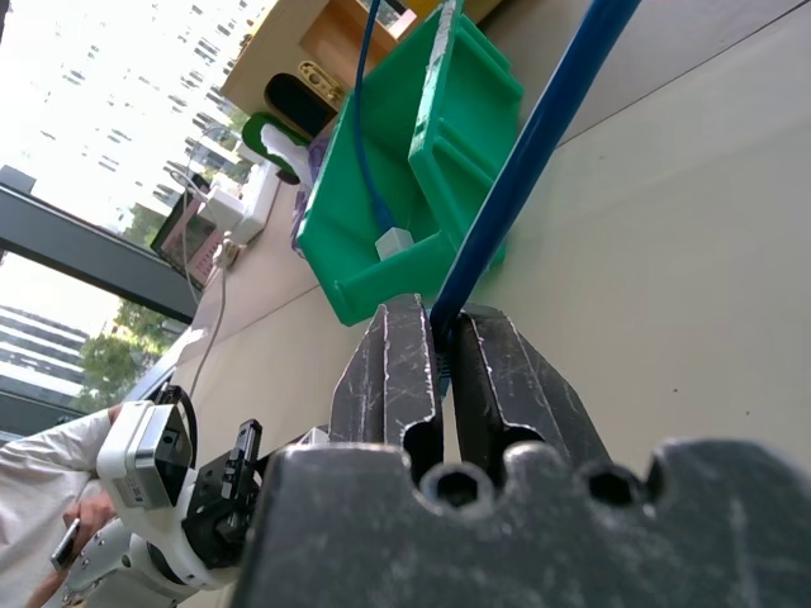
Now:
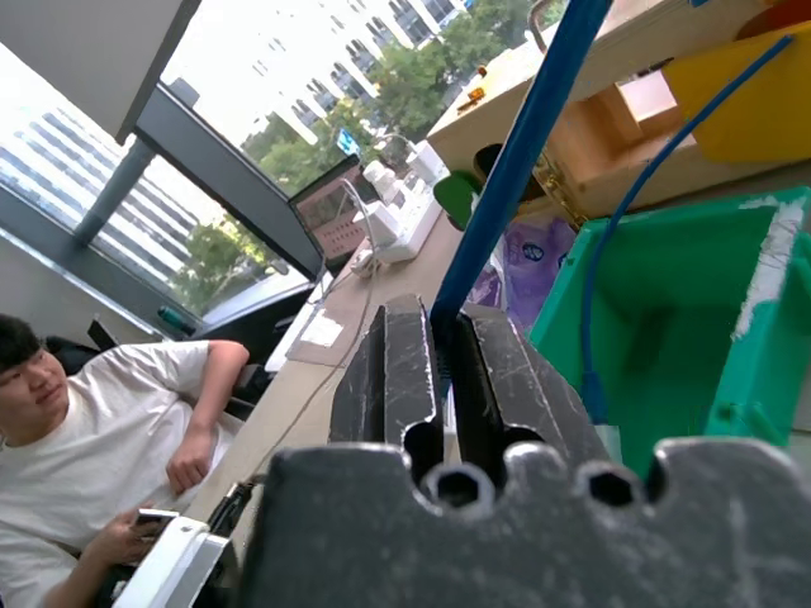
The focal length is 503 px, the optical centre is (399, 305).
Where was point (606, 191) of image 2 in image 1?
hidden
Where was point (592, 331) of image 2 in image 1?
[370, 167]
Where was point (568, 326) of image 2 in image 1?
[344, 163]
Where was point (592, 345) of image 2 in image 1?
[373, 178]
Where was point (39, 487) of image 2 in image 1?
out of view
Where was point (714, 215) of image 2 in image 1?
[411, 33]
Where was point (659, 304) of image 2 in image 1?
hidden
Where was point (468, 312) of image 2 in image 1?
on the gripper
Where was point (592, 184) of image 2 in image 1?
hidden
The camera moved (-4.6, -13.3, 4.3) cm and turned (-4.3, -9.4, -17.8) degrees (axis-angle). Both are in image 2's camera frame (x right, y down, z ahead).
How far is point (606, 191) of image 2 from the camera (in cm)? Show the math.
Same point in image 1: hidden, so can't triangulate
Estimated depth ≈ 41.0 cm
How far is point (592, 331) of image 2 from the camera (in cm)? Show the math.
Same point in image 1: (370, 167)
Lens distortion: small
Corrected for the turn = (370, 167) rotated by (4.3, 9.4, 17.8) degrees = (503, 135)
Parallax in y = 135 - 331 = -196 px
Pixels from centre = 135 - 305 = -170 px
Depth = (focal length × move down - pixels from centre × move ahead) / parallax = (503 × (-13.3) - (-170) × 4.3) / (-196) = (-6689.9 - (-731)) / (-196) = -5958.9 / (-196) = 30.4 cm
